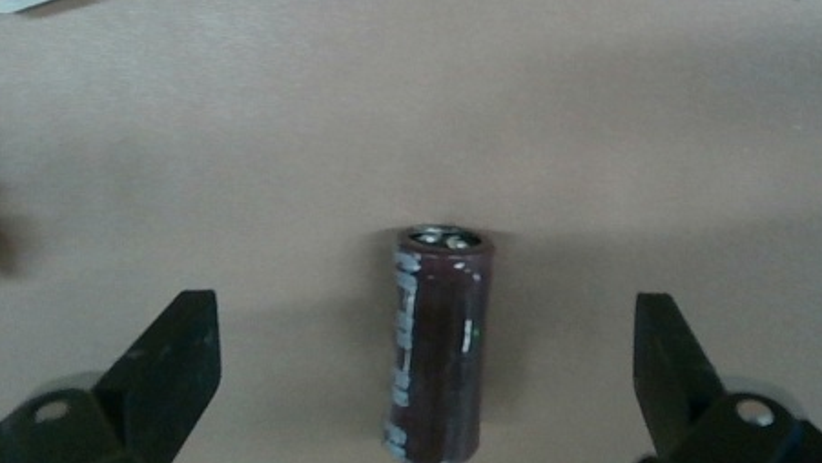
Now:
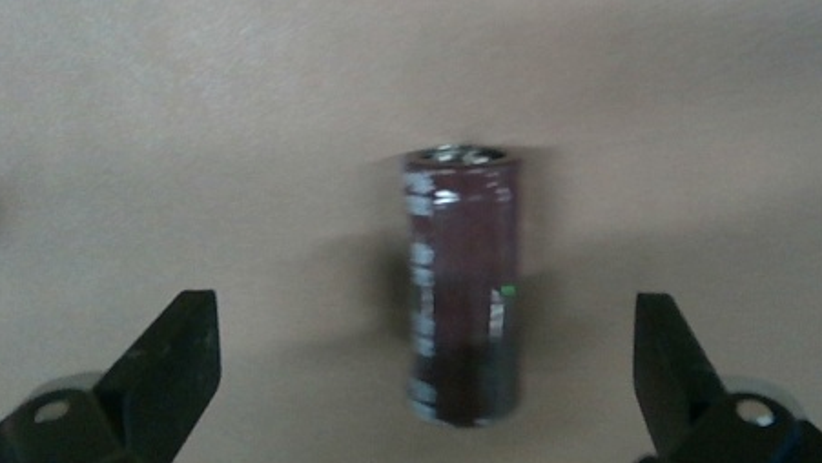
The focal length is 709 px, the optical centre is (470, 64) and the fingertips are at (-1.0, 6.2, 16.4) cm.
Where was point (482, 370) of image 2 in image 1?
[448, 422]
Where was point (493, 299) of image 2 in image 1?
[461, 363]
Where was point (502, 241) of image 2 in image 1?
[473, 316]
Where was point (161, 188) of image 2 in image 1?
[184, 239]
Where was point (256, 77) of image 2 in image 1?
[274, 152]
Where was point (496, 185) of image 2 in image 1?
[471, 271]
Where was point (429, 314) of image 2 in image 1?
[406, 371]
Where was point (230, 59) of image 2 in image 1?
[254, 136]
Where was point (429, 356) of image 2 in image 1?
[403, 406]
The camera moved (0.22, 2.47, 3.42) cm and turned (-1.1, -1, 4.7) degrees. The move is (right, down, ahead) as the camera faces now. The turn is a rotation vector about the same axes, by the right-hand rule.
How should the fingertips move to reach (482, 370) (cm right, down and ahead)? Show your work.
In image 1: (448, 422)
Lens distortion: small
Corrected for the turn = (448, 422) rotated by (1.1, 1, -4.7) degrees = (489, 405)
Parallax in y = 405 - 370 = 35 px
Pixels from centre = 405 - 64 = 341 px
Depth = (focal length * move down - pixels from centre * move ahead) / parallax = (709 * 2.47 - 341 * 3.42) / 35 = (1751.23 - 1166.22) / 35 = 585.01 / 35 = 16.7 cm
Right of the camera = (x - centre x) * depth / focal length = (482 - 470) * 16.7 / 709 = 0.3 cm
Down from the camera = (y - centre y) * depth / focal length = (370 - 64) * 16.7 / 709 = 7.2 cm
From the fingertips = (right, down, depth) - fingertips = (0.3, 7.2, 16.7) - (-1.0, 6.2, 16.4) = (1.3, 1.0, 0.3) cm
Between the fingers? maybe
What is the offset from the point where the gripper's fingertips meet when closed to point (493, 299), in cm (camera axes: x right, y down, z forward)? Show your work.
In image 1: (461, 363)
Lens distortion: small
Corrected for the turn = (461, 363) rotated by (1.1, 1, -4.7) degrees = (497, 346)
Parallax in y = 346 - 299 = 47 px
Pixels from centre = 346 - 64 = 282 px
Depth = (focal length * move down - pixels from centre * move ahead) / parallax = (709 * 2.47 - 282 * 3.42) / 47 = (1751.23 - 964.44) / 47 = 786.79 / 47 = 16.7 cm
Right of the camera = (x - centre x) * depth / focal length = (493 - 470) * 16.7 / 709 = 0.5 cm
Down from the camera = (y - centre y) * depth / focal length = (299 - 64) * 16.7 / 709 = 5.5 cm
From the fingertips = (right, down, depth) - fingertips = (0.5, 5.5, 16.7) - (-1.0, 6.2, 16.4) = (1.5, -0.7, 0.3) cm
Between the fingers? yes
